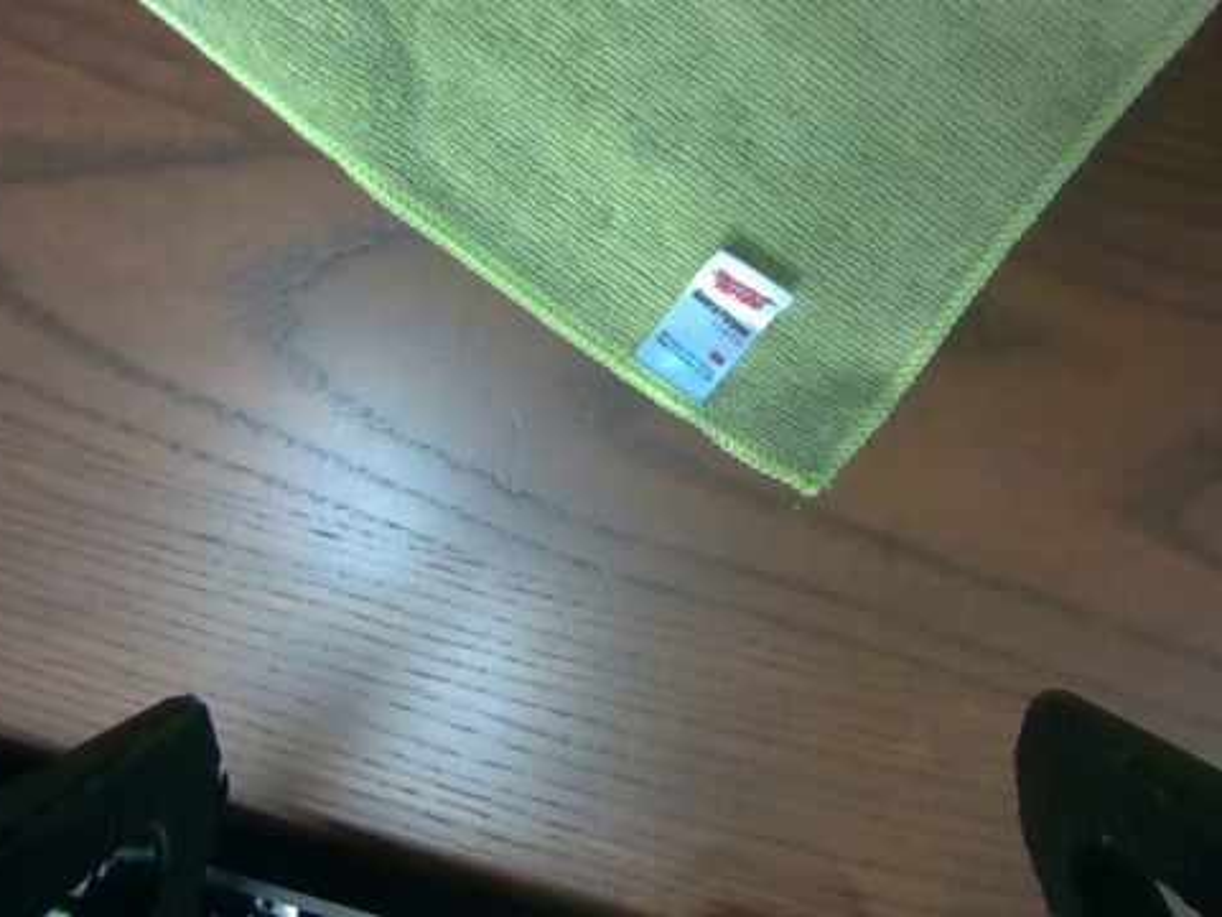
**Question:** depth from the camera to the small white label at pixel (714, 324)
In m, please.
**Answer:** 0.205

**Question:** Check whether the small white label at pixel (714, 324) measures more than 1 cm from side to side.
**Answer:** yes

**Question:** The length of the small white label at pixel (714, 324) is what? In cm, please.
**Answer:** 3.5

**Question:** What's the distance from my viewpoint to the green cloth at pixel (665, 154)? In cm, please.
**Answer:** 19.9

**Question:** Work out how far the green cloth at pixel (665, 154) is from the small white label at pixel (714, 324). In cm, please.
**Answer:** 4.3

